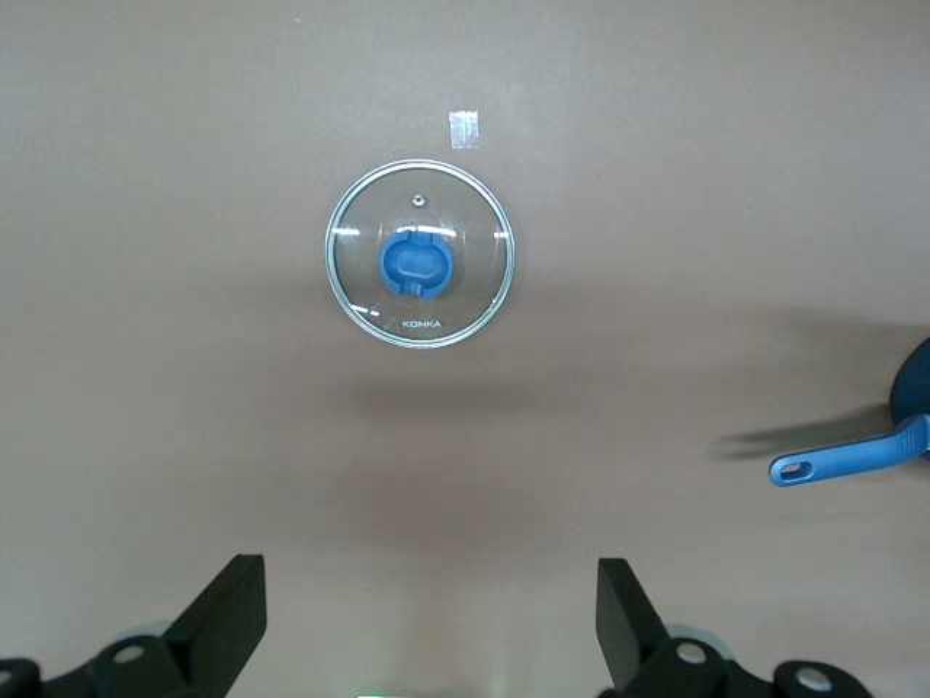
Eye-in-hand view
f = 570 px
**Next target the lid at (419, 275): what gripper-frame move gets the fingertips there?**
Using the gripper's own axes, the move from the fingertips to the lid at (419, 275) is 3.4cm left, 10.2cm up and 33.4cm forward.

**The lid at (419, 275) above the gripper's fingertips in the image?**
Yes.

